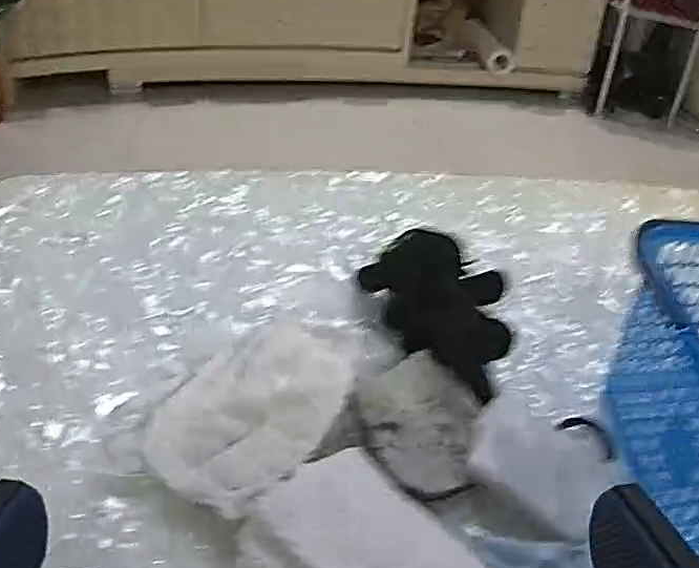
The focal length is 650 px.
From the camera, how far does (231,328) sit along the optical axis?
458 mm

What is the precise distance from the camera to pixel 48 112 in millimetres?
1558

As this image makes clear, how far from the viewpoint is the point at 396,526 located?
1.053ft

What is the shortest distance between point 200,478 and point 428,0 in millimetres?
1770

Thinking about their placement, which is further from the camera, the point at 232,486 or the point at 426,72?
the point at 426,72

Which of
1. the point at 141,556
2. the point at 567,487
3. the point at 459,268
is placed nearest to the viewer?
the point at 141,556

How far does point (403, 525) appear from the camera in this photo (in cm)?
32.2

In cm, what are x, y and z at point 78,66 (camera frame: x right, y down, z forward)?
(-72.6, -59.2, 156.0)

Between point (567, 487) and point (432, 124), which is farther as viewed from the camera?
point (432, 124)

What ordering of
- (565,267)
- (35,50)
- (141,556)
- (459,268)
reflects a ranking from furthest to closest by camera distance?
1. (35,50)
2. (565,267)
3. (459,268)
4. (141,556)

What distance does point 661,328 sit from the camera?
0.339 m

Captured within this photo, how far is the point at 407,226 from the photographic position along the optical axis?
1.875ft

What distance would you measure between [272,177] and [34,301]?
0.256m

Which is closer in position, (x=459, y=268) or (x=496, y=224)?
(x=459, y=268)

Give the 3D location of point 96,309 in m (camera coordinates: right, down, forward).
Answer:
(-0.190, 0.019, 0.457)

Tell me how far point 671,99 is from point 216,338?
193.7 centimetres

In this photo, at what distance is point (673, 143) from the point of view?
179.1cm

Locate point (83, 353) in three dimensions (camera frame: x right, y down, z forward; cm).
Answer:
(-18.6, 4.8, 42.4)

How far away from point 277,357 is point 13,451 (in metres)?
0.184

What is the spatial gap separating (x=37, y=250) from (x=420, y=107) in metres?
1.394

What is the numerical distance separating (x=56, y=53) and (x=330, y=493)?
159.9 cm

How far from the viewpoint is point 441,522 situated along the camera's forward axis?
1.166ft

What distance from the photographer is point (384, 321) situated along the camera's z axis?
0.441 meters
